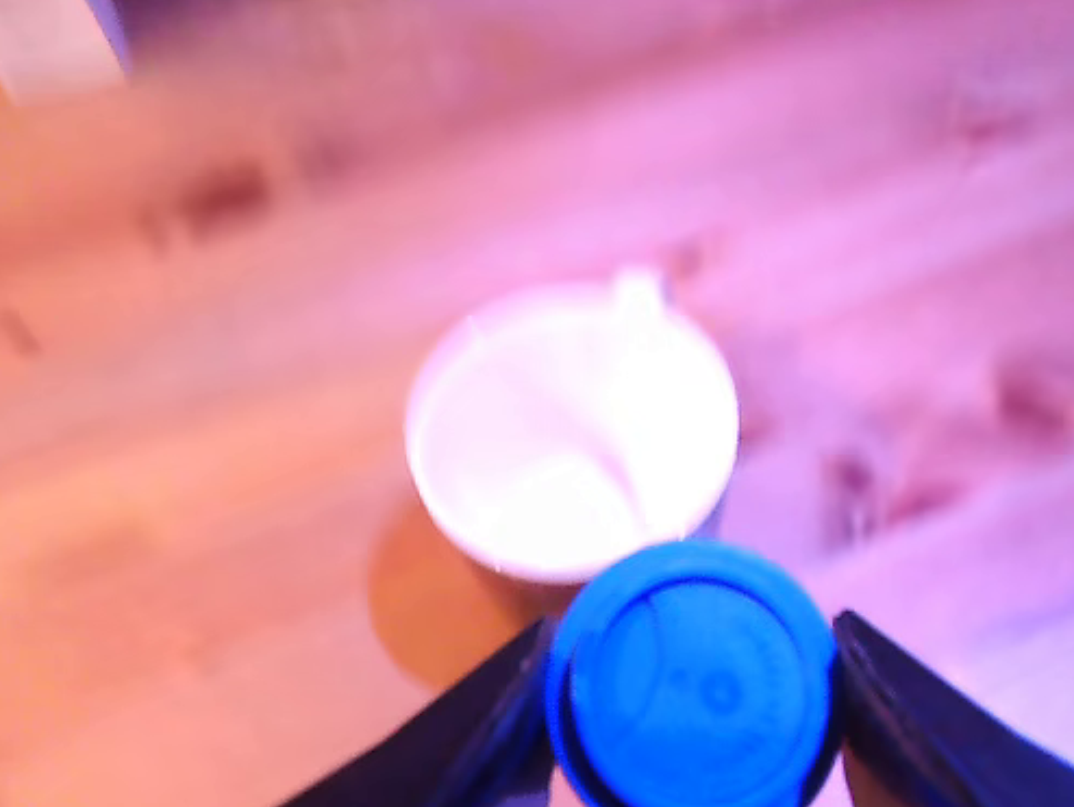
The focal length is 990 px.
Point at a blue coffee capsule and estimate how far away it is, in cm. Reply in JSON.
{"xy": [692, 714], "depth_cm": 11.0}
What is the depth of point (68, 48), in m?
0.44
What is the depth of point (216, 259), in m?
0.38
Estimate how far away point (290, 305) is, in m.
0.37
